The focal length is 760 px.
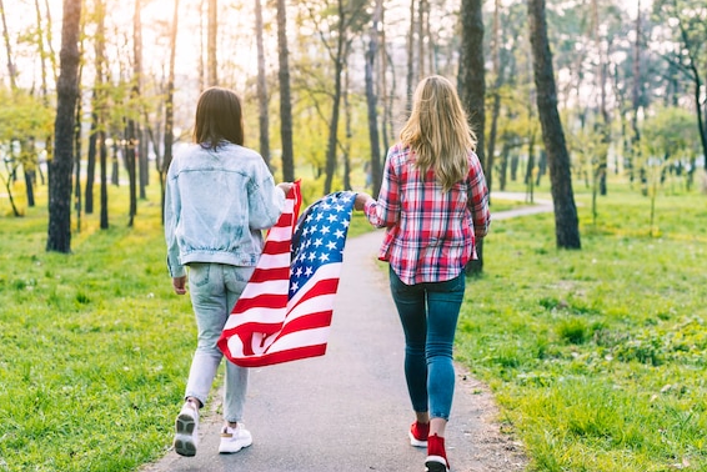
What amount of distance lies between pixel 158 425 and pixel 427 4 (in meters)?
30.6

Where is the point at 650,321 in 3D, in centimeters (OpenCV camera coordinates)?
(362, 104, 927)

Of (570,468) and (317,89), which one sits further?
(317,89)

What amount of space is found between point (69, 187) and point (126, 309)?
7.36 meters

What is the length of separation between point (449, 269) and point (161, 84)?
32.5m

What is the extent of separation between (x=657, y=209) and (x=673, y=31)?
7449 mm

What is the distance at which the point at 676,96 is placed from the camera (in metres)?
64.5

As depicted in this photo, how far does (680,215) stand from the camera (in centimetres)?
2773

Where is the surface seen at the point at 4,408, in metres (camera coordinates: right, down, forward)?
(-2.56, 1.27, 5.55)

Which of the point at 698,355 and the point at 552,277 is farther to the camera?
the point at 552,277

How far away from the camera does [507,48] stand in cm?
6017

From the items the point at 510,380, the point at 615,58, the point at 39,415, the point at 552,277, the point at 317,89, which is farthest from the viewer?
the point at 615,58

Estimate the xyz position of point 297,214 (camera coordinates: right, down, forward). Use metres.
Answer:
(-0.37, -0.14, 4.98)

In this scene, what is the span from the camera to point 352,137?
38563 mm

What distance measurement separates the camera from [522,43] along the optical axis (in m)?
54.3

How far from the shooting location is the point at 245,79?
3261 cm

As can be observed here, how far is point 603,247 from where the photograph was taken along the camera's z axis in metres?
17.5

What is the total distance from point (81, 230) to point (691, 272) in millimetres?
17298

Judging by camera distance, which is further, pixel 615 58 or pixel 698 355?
pixel 615 58

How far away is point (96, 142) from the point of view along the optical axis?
83.5 feet

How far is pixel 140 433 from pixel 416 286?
7.30 feet

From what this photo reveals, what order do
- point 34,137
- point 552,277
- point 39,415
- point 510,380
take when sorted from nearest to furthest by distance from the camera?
1. point 39,415
2. point 510,380
3. point 552,277
4. point 34,137

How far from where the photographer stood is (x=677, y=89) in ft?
221
